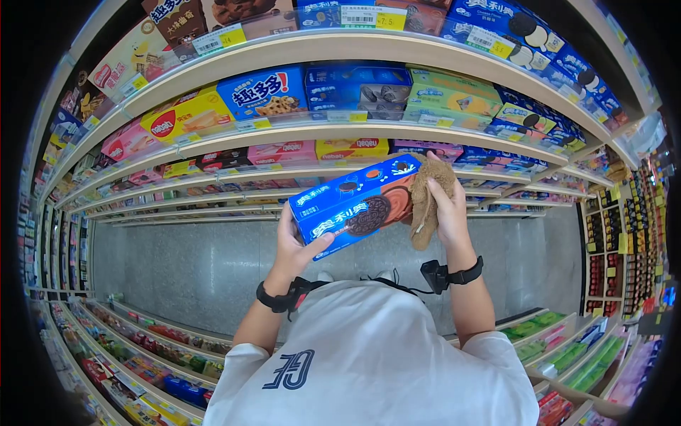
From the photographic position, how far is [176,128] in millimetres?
341

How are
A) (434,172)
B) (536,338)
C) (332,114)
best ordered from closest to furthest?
(434,172)
(332,114)
(536,338)

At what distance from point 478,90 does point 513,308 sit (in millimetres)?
1837

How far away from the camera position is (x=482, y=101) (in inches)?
13.13

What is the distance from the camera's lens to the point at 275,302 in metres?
0.328

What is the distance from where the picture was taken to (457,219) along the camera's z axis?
303 mm

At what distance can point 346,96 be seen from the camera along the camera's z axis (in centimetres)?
34.2

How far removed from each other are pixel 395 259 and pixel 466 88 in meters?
1.186

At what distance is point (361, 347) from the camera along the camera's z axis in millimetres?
248

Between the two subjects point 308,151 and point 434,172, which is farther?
point 308,151

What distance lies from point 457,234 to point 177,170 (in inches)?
31.91

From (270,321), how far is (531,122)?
28.34 inches

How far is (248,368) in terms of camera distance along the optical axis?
0.803 ft

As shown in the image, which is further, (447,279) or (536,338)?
(536,338)

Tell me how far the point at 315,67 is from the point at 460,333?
0.572m

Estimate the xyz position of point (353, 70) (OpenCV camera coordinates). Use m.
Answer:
(0.003, -0.273, 0.316)

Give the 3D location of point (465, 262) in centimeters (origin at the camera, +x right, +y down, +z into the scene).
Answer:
(18.6, 6.0, 31.9)

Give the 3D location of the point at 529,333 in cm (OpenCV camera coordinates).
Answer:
(123.1, 75.1, 100.0)

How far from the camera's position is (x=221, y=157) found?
0.528 meters

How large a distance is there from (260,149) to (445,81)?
19.21 inches

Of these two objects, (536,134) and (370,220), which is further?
(536,134)

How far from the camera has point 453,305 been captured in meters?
0.354

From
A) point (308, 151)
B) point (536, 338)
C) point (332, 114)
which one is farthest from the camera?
point (536, 338)
